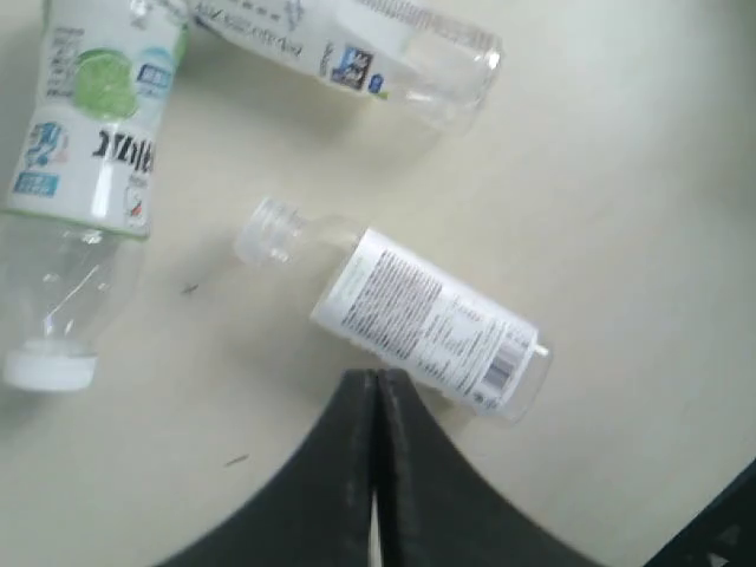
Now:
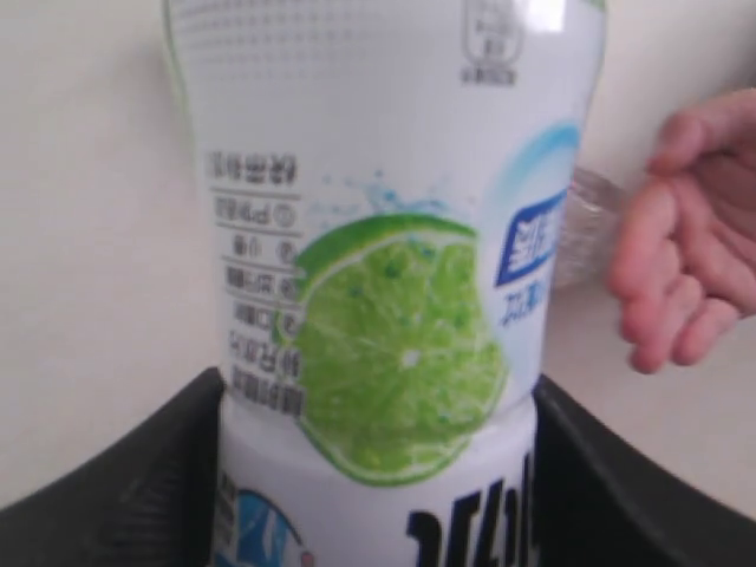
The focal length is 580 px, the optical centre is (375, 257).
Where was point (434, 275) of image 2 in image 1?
moved
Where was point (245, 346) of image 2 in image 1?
moved
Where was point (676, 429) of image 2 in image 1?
[626, 274]
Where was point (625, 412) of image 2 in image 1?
[569, 259]
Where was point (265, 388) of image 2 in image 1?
moved
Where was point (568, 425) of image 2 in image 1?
on the gripper
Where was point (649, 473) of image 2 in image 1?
on the gripper
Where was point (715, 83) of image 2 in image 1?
out of view
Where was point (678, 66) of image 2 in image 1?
out of view
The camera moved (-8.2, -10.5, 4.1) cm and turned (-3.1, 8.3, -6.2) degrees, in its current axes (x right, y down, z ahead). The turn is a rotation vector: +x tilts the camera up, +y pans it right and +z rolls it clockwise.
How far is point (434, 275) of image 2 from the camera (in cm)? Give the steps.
Same point in image 1: it moved, so can't triangulate
Estimated depth: about 7.2 cm
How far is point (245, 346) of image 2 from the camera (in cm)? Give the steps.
Same point in image 1: it moved, so can't triangulate
Estimated depth: about 8.0 cm
